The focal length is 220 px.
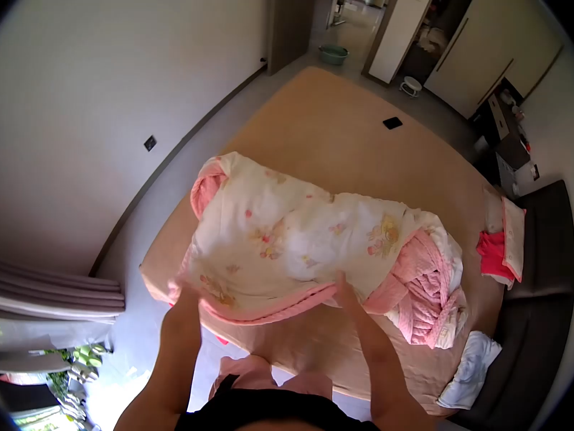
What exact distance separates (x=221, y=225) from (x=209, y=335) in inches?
34.30

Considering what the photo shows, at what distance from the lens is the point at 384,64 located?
1865 millimetres

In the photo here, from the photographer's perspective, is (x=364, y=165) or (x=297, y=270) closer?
(x=297, y=270)

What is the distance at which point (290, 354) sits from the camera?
0.780 meters

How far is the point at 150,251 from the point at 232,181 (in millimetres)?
527

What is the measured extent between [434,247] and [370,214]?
16.19 inches

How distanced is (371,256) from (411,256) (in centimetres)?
25.8

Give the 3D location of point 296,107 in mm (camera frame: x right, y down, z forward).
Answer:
(56, -606, 1140)

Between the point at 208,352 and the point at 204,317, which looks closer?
the point at 204,317

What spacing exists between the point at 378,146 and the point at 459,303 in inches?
38.31

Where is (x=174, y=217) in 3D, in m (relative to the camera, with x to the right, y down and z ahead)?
(-0.516, 0.011, 0.920)

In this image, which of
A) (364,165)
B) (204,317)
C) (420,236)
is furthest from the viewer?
(364,165)

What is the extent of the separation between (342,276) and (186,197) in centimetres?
74.3

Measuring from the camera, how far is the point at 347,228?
0.861 m

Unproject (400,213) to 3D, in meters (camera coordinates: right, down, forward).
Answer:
(0.497, -0.006, 0.879)

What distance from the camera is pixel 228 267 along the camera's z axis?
829 mm

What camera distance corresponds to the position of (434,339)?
2.482ft

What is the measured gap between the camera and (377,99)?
1.430m

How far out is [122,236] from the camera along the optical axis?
1.305 meters

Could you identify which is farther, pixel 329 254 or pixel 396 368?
pixel 329 254

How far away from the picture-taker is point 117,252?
1.278 meters

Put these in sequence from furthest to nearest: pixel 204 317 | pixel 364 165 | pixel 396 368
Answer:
pixel 364 165, pixel 204 317, pixel 396 368

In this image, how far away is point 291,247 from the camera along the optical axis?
2.767ft
